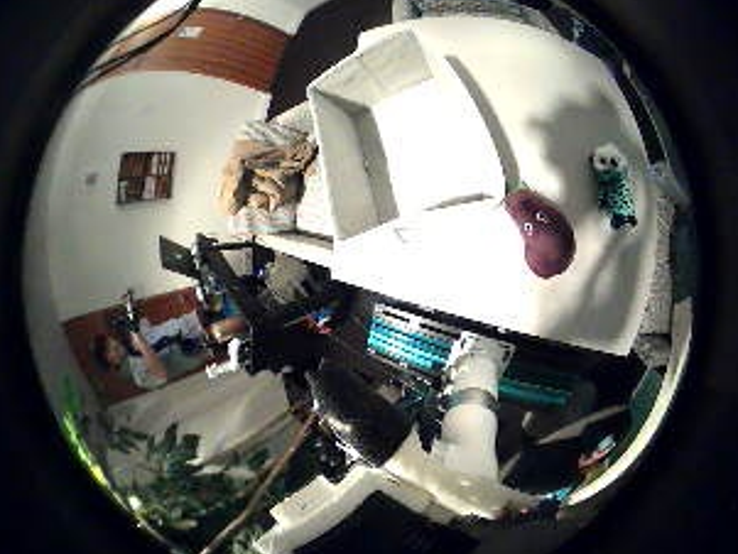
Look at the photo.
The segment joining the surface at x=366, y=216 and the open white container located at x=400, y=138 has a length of 18.8 centimeters.
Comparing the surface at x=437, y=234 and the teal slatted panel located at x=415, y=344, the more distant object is the teal slatted panel located at x=415, y=344.
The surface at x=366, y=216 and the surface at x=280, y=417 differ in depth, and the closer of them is the surface at x=366, y=216.
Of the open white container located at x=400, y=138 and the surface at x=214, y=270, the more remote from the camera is the surface at x=214, y=270.
